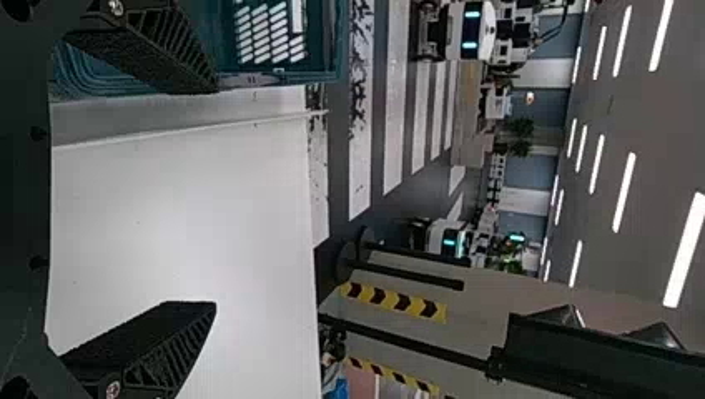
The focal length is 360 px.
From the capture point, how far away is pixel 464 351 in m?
2.464

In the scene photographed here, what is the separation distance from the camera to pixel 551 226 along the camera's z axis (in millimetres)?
12628

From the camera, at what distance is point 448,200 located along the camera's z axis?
6917mm

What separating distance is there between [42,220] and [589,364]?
6.180 feet

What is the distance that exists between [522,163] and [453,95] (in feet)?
31.764

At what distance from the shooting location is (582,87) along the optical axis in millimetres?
10507

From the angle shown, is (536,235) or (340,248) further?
(536,235)

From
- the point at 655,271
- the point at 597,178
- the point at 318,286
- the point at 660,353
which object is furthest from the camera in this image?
the point at 597,178

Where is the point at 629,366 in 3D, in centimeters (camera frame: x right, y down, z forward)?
(111.5, 68.2, 144.0)

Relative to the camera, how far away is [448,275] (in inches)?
118.03

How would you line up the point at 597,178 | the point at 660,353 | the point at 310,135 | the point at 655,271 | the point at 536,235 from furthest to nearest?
the point at 536,235 → the point at 597,178 → the point at 655,271 → the point at 310,135 → the point at 660,353

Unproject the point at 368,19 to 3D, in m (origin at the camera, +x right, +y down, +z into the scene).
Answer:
(0.112, -1.286, 2.580)

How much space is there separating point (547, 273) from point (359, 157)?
11.105 m

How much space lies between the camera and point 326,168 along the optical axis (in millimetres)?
2330

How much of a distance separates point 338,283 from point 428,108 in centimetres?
273.0

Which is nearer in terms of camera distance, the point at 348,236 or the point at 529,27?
the point at 348,236

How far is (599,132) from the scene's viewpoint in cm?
767.0

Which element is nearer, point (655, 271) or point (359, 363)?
point (359, 363)

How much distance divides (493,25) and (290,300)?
372.9 centimetres

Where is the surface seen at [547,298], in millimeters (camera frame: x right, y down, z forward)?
(1426, 737, 2619)

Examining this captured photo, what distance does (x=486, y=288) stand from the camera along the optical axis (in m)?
2.768

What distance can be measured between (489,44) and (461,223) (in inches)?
80.87

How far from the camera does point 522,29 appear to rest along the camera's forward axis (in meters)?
8.288
